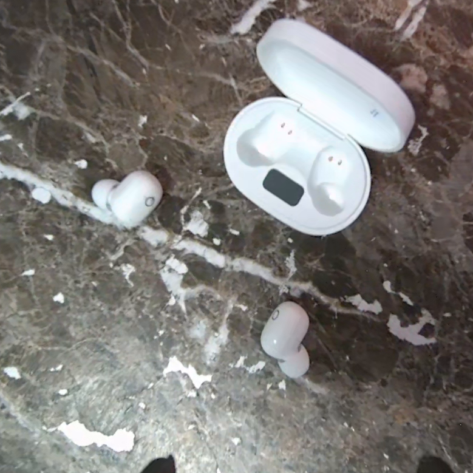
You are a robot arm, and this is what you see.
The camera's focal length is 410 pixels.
> Left or right: which way does the pale lid travel to reach the white earbud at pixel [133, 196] in this shot?
[1] left [2] right
1
> To bring the charging case at pixel [294, 140] to the white earbud, is the motion to the right or to the left in the image?
[1] left [2] right
1
> Considering only the image's vertical axis, to reach the pale lid, which way does the white earbud need to move?
[1] down [2] up
2
> Does the white earbud have a width above 1 cm?
[1] Yes [2] No
1
